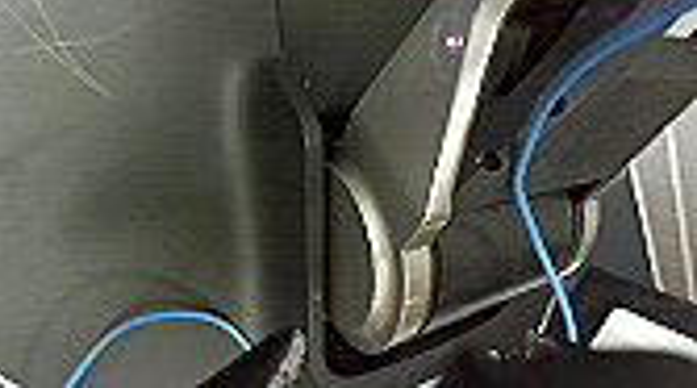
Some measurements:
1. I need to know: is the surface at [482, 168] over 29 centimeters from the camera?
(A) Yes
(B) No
B
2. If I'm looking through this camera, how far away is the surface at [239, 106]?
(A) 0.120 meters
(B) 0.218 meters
B
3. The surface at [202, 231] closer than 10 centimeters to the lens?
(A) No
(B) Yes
A
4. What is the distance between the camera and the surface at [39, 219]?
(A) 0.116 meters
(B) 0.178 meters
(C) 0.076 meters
B
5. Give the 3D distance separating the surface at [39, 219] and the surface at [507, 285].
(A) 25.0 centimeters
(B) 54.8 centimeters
A
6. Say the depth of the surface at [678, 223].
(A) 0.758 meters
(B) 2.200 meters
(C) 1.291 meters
C
